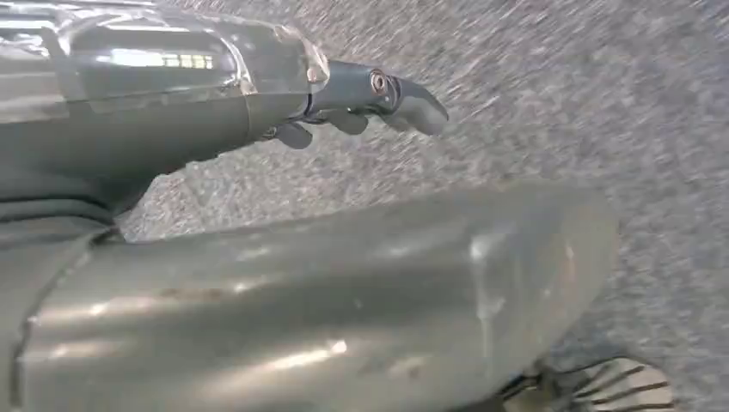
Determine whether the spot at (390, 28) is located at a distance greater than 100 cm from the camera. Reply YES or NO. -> NO
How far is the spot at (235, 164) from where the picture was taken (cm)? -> Roughly 72.7 cm
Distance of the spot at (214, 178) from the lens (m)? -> Roughly 0.752 m
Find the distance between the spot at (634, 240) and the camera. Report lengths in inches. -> Roughly 17.6 in
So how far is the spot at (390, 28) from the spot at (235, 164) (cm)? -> Roughly 38.4 cm
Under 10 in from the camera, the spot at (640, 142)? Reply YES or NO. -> NO
